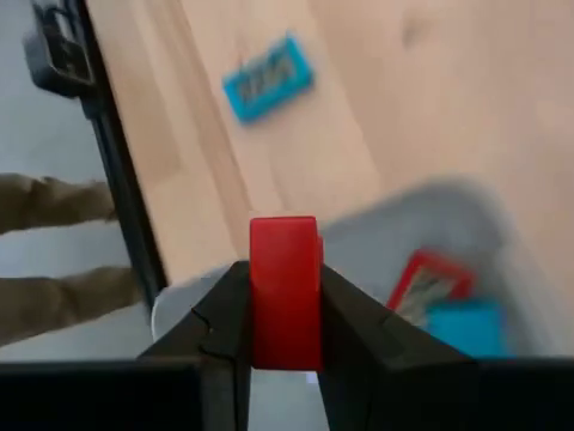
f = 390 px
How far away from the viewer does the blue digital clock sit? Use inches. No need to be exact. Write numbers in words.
Eleven inches
